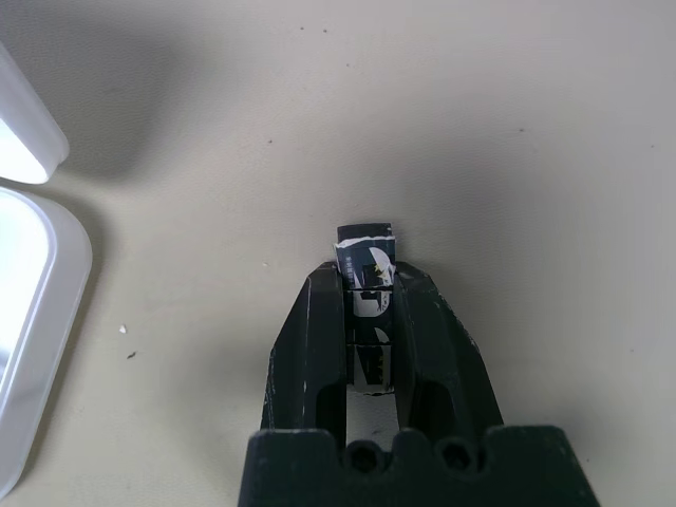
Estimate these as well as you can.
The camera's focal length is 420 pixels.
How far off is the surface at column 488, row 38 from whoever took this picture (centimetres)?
I'd estimate 12.6 centimetres.
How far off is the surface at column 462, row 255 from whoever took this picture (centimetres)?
I'd estimate 12.1 centimetres.
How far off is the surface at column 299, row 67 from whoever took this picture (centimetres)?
I'd estimate 12.2 centimetres.
